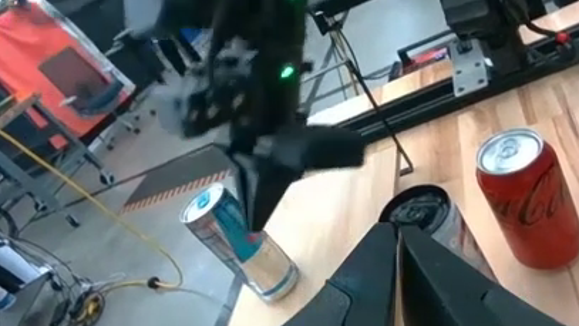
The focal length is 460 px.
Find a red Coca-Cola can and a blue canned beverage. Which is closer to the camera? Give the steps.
Red Coca-Cola can: pixel (518, 171), depth ≈ 35.0 cm
Blue canned beverage: pixel (212, 217), depth ≈ 43.5 cm
Compare the depths: 35.0 < 43.5
Closer: red Coca-Cola can
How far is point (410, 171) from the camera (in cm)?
62.2
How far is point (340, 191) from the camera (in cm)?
60.4
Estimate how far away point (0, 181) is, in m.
3.89
